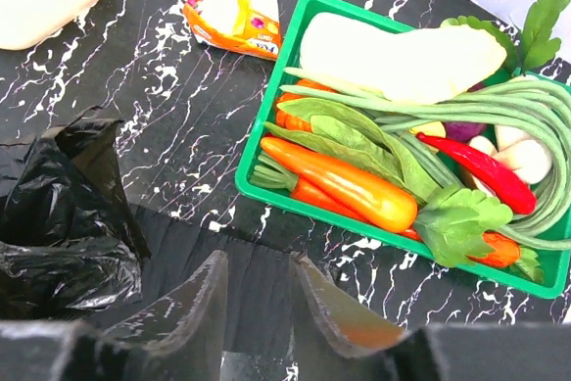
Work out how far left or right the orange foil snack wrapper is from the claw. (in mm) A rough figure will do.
35 mm left.

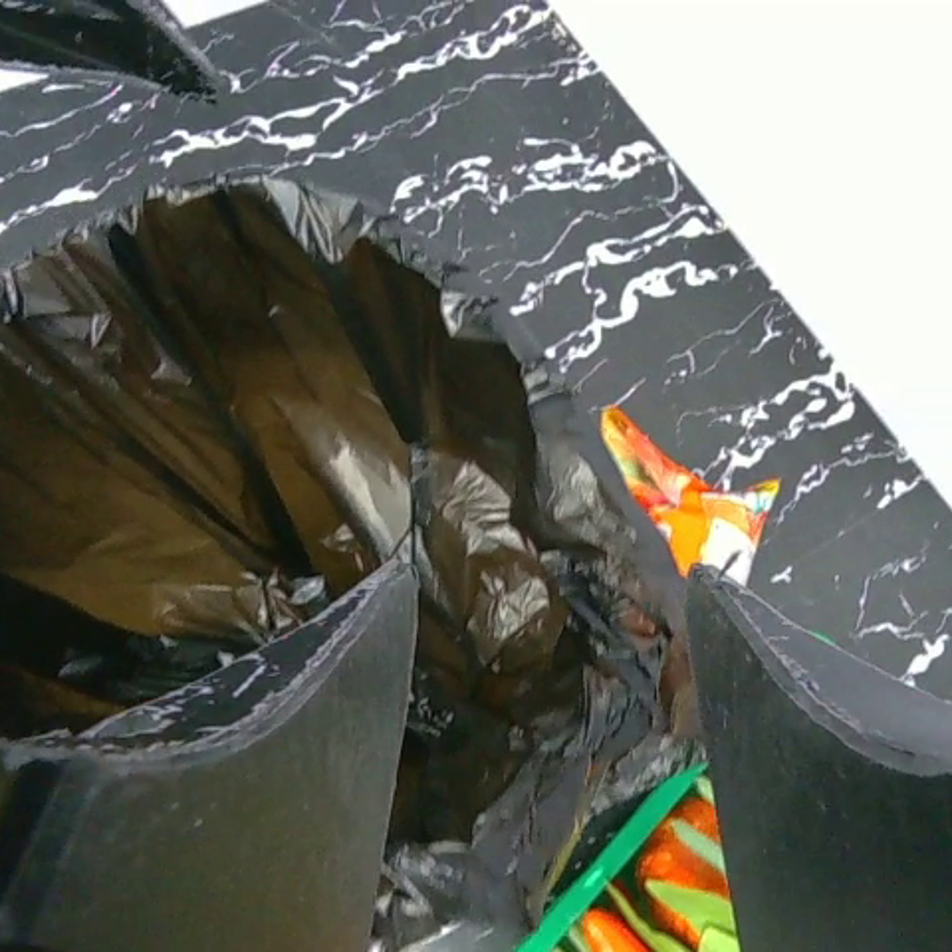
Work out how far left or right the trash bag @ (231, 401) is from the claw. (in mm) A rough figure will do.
133 mm left.

